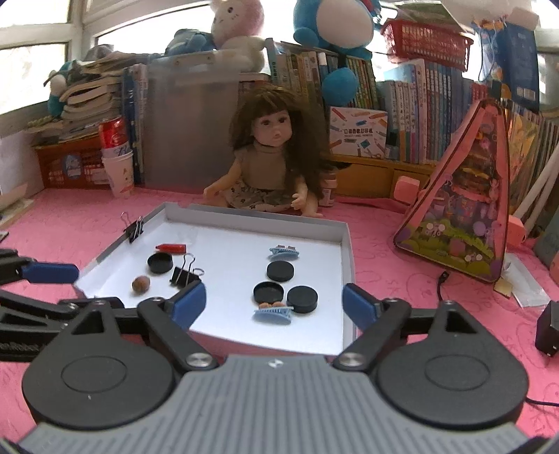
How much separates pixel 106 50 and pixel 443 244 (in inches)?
37.54

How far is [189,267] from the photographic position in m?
0.32

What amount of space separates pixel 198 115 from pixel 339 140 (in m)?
0.30

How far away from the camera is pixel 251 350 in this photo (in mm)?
190

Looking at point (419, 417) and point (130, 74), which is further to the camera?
point (130, 74)

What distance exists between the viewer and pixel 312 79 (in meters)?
0.49

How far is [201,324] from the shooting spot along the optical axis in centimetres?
24.3

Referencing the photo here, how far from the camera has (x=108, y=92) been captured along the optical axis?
0.46 m

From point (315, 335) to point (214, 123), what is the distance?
45.2 cm

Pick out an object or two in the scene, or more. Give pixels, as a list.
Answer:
- cable (440,281)

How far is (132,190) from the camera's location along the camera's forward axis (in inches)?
21.23

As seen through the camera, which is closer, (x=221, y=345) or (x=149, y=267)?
(x=221, y=345)

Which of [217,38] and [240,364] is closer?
[240,364]

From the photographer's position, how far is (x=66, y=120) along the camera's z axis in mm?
481

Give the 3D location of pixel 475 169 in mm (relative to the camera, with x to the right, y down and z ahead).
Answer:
(265, -70, 267)

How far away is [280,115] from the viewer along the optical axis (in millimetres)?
400

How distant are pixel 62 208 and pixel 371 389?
68.2 centimetres

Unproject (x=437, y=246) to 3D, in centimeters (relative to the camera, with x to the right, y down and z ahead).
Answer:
(23.4, 3.5, 32.7)
